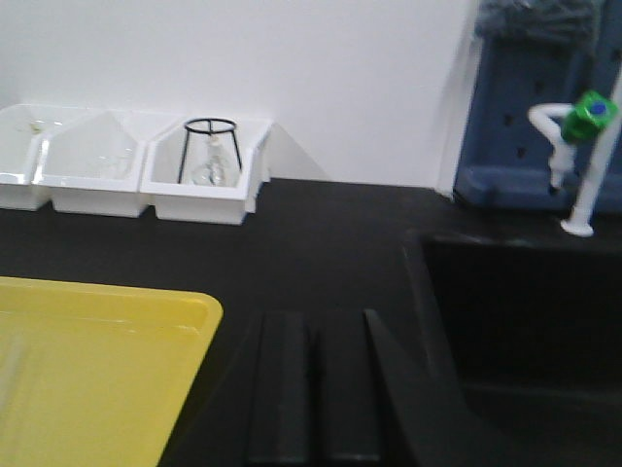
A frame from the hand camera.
<question>Find out if the surface at (20, 211) is farther than 52 cm from the camera
Return a boolean.</question>
<answer>True</answer>
<question>Straight-line distance, the surface at (556, 451) to the surface at (61, 404)? Give it in centimetres. Roughly is fine.</question>
<answer>About 65 cm.</answer>
<question>Which has the larger depth value, the surface at (487, 442) or the surface at (556, 451)?</question>
<answer>The surface at (556, 451).</answer>
<question>From where this photo was taken, how far away is the surface at (248, 113)? Give it in centimetres. Roughly is fine.</question>
<answer>About 86 cm.</answer>
<question>Can you tell me whether the surface at (397, 233) or the surface at (141, 341) is closer to the camera?</question>
<answer>The surface at (141, 341).</answer>
<question>Where along the depth axis is the surface at (61, 404), counting from the camera? Give it in centimetres. Roughly is fine.</question>
<answer>About 41 cm.</answer>
<question>Measure how far the surface at (487, 442) and the surface at (20, 211) are from each other. Give it in centimetres. Roughly is fine.</question>
<answer>About 81 cm.</answer>
